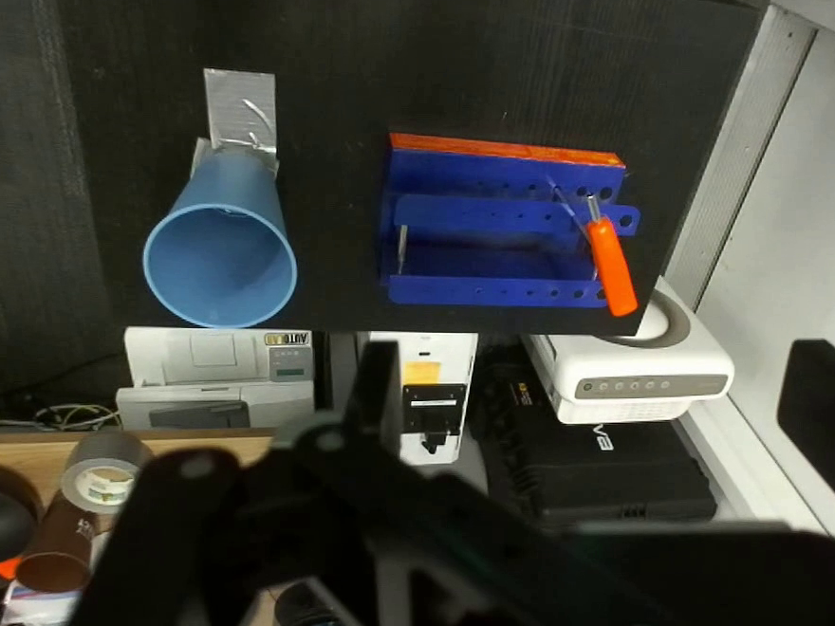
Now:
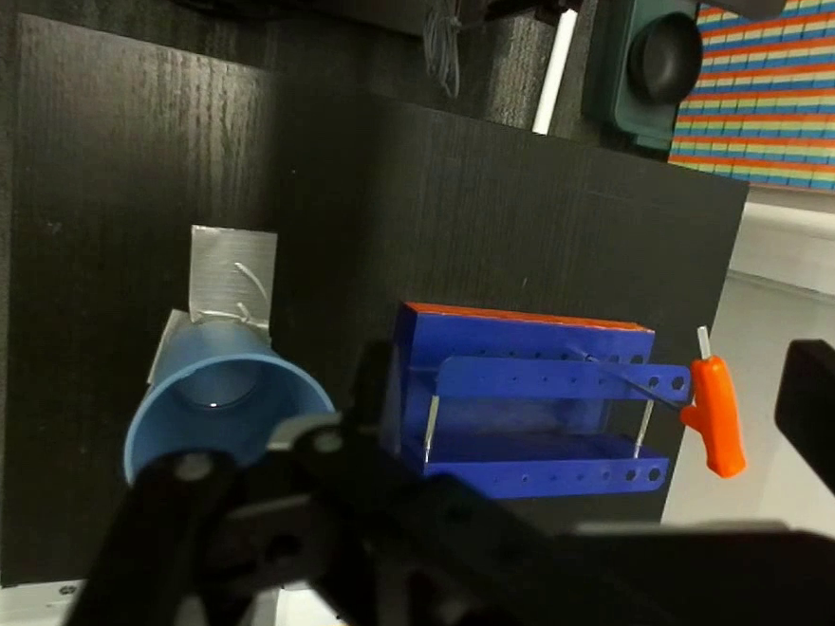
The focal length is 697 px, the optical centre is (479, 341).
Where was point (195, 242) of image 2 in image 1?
[208, 83]
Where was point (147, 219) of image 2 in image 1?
[168, 63]
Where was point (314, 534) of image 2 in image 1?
on the gripper
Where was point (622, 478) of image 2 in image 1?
[570, 295]
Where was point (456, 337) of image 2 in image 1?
[431, 169]
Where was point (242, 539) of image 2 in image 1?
on the gripper
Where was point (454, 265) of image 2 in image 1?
[434, 100]
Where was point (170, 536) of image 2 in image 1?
on the gripper
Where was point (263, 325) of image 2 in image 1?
[271, 150]
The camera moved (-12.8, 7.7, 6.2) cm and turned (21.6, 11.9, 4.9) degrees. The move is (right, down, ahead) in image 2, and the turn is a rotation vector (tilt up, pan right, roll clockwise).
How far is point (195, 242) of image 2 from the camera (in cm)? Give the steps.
Same point in image 1: (208, 83)
Lens distortion: small
Corrected for the turn = (208, 83) rotated by (-21.6, -11.9, -4.9) degrees = (35, 376)
Disparity in x = 35 - 195 = -160 px
Pixels from centre = 35 - 479 = -444 px
Depth = (focal length × move right - pixels from centre × move ahead) / disparity = (697 × (-12.8) - (-444) × 6.2) / (-160) = (-8921.6 - (-2752.8)) / (-160) = -6168.8 / (-160) = 38.6 cm
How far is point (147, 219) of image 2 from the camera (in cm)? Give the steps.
Same point in image 1: (168, 63)
Lens distortion: small
Corrected for the turn = (168, 63) rotated by (-21.6, -11.9, -4.9) degrees = (-10, 359)
Disparity in x = -10 - 147 = -157 px
Pixels from centre = -10 - 479 = -489 px
Depth = (focal length × move right - pixels from centre × move ahead) / disparity = (697 × (-12.8) - (-489) × 6.2) / (-157) = (-8921.6 - (-3031.8)) / (-157) = -5889.8 / (-157) = 37.5 cm
